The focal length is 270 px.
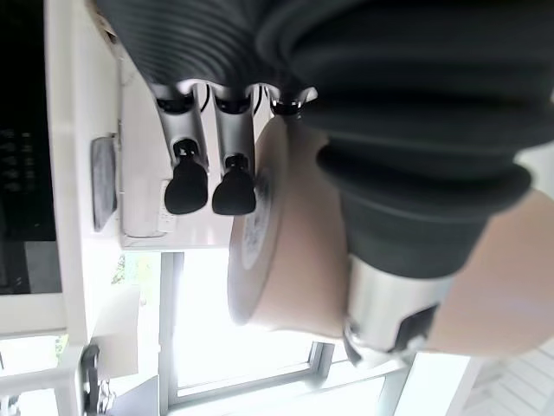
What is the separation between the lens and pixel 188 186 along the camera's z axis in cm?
10.6

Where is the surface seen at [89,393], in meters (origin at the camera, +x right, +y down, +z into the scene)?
(-0.526, 0.461, 0.731)

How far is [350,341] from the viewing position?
0.092 meters

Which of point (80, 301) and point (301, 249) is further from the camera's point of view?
point (80, 301)

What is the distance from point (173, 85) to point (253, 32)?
41mm

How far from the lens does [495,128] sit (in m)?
0.047

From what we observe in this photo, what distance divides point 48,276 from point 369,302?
686mm

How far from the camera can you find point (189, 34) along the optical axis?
66 millimetres

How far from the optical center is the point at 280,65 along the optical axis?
0.068 m

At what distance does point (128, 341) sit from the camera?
0.828m

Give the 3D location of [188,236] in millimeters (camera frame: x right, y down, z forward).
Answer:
(-397, 49, 1136)

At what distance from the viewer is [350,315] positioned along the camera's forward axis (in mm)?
88

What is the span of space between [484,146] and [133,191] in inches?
44.70

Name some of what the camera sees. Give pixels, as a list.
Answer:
- cup (286, 251)

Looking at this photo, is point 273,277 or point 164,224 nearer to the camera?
point 273,277

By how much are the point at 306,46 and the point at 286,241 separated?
0.054m

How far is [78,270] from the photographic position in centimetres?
52.0

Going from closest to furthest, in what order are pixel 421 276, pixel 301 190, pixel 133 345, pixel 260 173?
1. pixel 421 276
2. pixel 301 190
3. pixel 260 173
4. pixel 133 345
